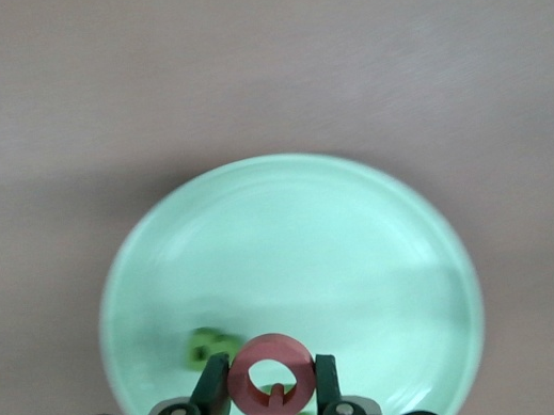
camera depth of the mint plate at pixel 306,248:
22.8 centimeters
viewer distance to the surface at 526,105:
21.1 centimeters
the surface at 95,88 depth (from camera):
22.3 centimeters
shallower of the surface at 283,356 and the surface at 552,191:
the surface at 283,356
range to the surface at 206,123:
22.3 centimeters
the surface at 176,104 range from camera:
22.2 centimeters
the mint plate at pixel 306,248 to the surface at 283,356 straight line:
8.8 centimeters
